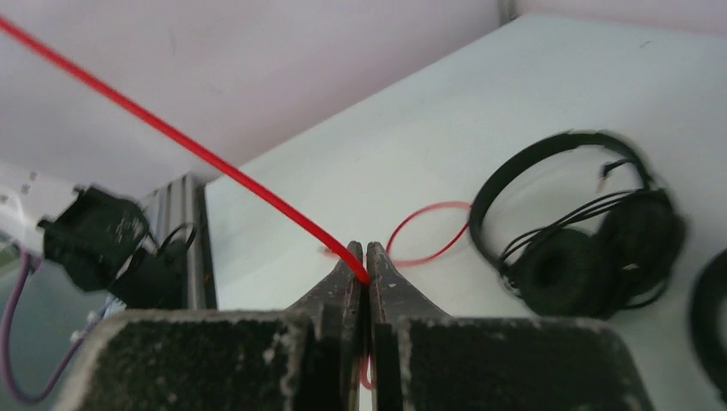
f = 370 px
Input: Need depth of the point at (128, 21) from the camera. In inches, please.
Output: 21.8 inches
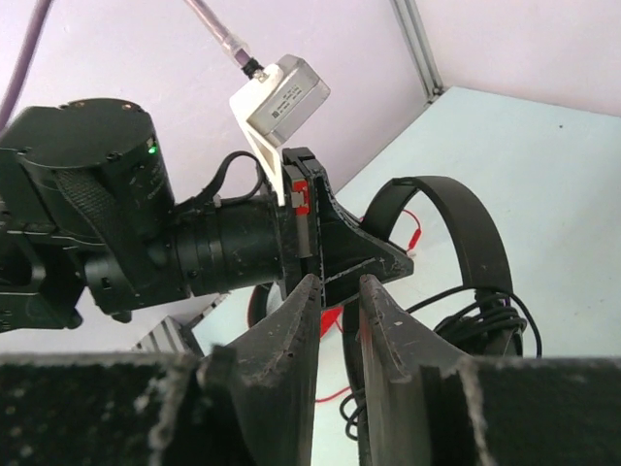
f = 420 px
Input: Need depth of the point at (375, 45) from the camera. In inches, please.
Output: 31.4 inches
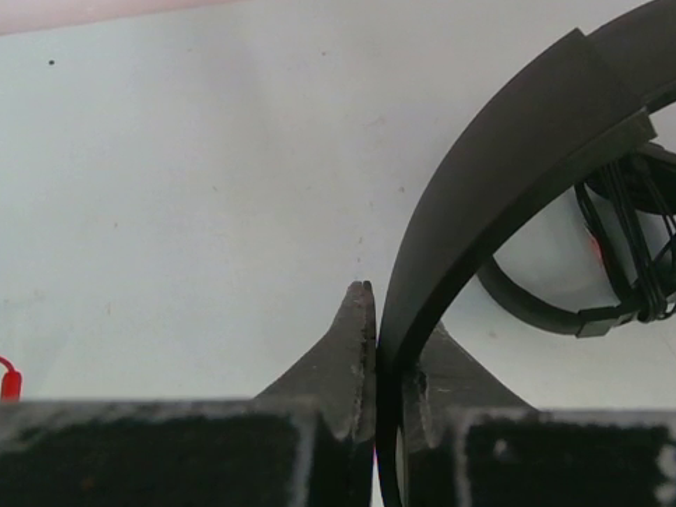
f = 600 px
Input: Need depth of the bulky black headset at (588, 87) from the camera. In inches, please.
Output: 3.1 inches
